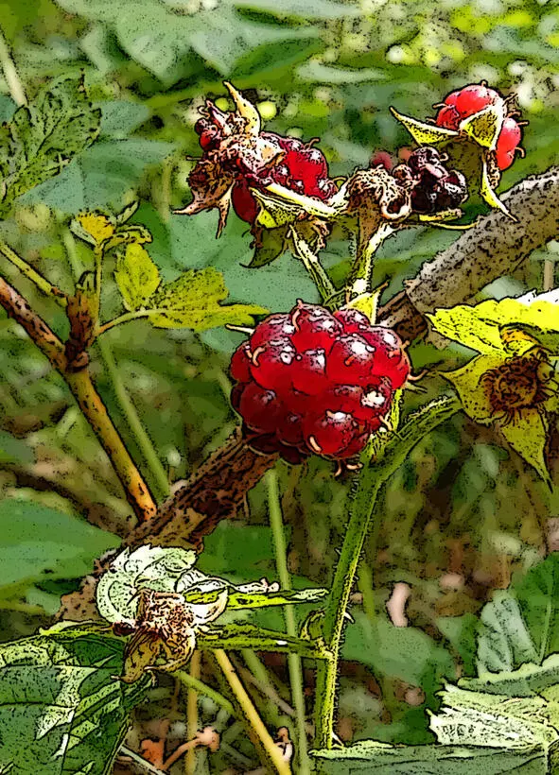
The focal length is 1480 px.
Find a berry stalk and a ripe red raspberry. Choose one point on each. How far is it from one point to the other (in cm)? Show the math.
Berry stalk: at (355, 549), depth ~ 14.5 cm
Ripe red raspberry: at (316, 383), depth ~ 14.3 cm
Offset across the image ~ 1.7 cm
Depth offset = 14.5 - 14.3 = 0.2 cm
Distance = sqrt(offset across the image**2 + depth offset**2) = sqrt(1.7**2 + 0.2**2) = 1.7 cm
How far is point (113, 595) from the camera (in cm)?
14.8
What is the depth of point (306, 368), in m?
0.143
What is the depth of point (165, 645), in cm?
13.7
